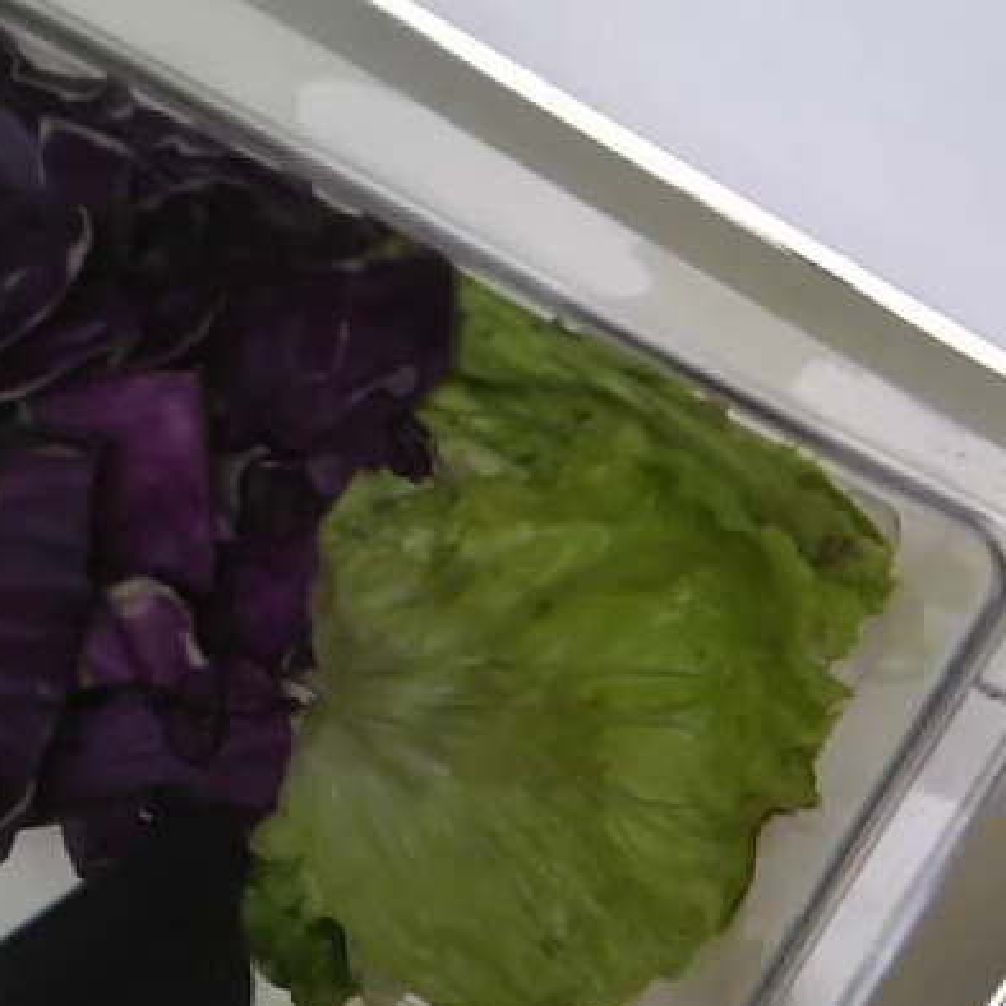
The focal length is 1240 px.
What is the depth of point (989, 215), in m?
0.195
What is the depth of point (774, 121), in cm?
19.4
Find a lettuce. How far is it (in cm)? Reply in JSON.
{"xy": [565, 741], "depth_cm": 18.3}
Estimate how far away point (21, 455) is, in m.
0.180
